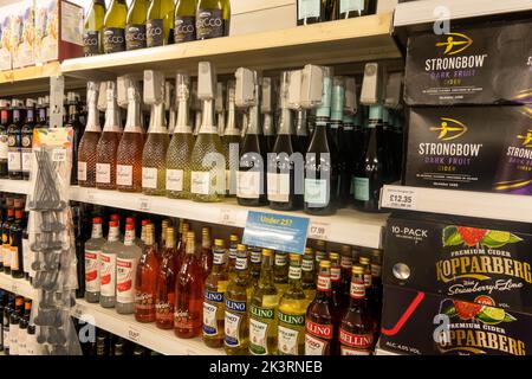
In reality, the security tag on bottle neck at (311,87) is 0.04 m wide.
The overall length of the security tag on bottle neck at (311,87) works out to 0.09 m.
The estimated distance from the bellini bottle at (320,160) to the white shelf edge at (238,216) is 0.22 m.
Tip to tip, the bellini bottle at (320,160) measures about 0.32 m.
From where the picture was taken, the white shelf edge at (238,216) is about 1.08 m away.
